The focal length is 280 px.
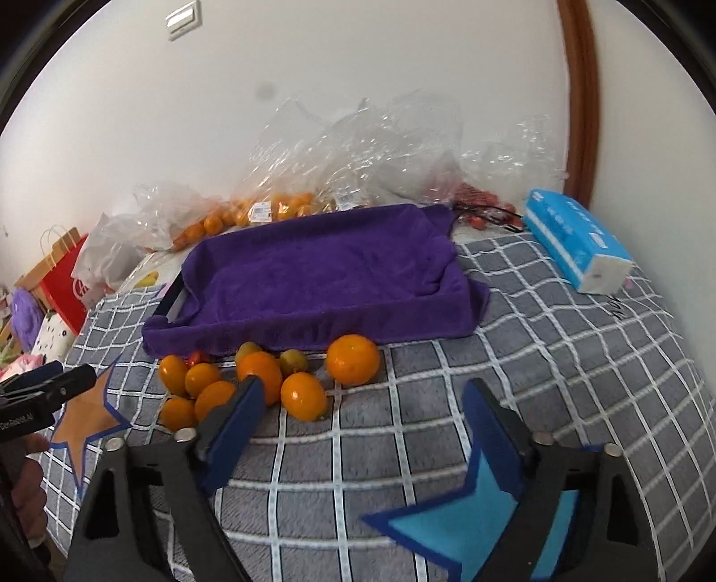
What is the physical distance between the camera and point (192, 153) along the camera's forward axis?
44.3 cm

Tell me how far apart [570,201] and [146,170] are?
2.760 ft

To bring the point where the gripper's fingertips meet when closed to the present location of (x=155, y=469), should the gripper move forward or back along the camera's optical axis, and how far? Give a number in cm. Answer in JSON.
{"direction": "back", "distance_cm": 7.8}

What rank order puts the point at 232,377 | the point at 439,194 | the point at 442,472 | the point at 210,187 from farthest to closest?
1. the point at 210,187
2. the point at 439,194
3. the point at 232,377
4. the point at 442,472

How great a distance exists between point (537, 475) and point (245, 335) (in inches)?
8.91

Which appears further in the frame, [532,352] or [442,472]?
[532,352]

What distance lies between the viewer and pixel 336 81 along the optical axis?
37.3cm

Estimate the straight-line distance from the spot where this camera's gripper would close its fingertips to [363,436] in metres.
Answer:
0.065

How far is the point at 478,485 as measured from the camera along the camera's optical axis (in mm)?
132

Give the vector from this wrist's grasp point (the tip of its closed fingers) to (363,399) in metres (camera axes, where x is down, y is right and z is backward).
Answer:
(0.032, -0.001, -0.064)

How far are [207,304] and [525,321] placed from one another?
1.131ft

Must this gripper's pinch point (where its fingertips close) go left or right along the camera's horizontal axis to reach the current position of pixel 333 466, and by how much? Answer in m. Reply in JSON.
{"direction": "left", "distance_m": 0.020}

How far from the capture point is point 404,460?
0.501ft

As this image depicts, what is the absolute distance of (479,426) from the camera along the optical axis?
8.9cm

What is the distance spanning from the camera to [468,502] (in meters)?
0.124

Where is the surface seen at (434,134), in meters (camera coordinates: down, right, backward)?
(-0.216, 0.089, -0.292)

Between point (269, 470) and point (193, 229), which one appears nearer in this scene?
point (269, 470)

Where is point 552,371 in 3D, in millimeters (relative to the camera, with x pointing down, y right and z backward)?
(51, 145, -171)

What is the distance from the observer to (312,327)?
221 millimetres

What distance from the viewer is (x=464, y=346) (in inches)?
8.54

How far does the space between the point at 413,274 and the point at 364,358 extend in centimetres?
13.2

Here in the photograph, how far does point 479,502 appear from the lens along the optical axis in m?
0.123

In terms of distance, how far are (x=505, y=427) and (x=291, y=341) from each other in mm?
187

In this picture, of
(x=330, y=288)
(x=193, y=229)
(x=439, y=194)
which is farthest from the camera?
(x=193, y=229)

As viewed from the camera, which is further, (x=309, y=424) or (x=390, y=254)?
(x=390, y=254)

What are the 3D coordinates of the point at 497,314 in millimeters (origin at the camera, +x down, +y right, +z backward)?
(8, 122, -231)

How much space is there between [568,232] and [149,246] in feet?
2.173
